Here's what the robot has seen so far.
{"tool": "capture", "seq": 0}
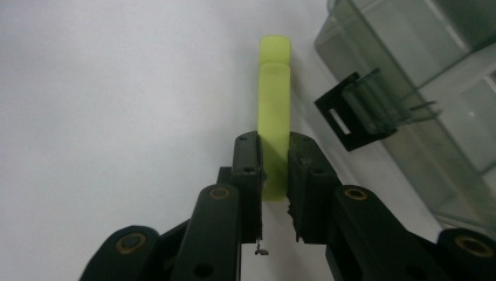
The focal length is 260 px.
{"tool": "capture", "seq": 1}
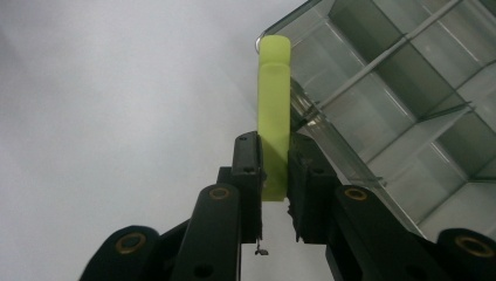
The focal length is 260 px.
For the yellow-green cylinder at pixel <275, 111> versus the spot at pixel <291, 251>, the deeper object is the spot at pixel <291, 251>.
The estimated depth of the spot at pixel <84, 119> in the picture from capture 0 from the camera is 12.0 cm.
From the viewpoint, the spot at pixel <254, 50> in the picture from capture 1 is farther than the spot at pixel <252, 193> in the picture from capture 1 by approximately 10.4 cm.
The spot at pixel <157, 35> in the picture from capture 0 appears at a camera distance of 12.2 cm.
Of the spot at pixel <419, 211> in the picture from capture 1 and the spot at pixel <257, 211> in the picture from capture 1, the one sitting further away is the spot at pixel <419, 211> in the picture from capture 1.
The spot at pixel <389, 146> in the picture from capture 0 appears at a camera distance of 11.1 cm.
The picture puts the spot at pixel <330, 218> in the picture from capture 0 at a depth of 7.2 cm.
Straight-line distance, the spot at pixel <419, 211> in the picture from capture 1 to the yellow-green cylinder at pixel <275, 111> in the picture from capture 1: 13.8 cm.
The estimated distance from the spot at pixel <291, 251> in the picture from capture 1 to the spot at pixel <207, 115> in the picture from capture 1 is 10.3 cm.
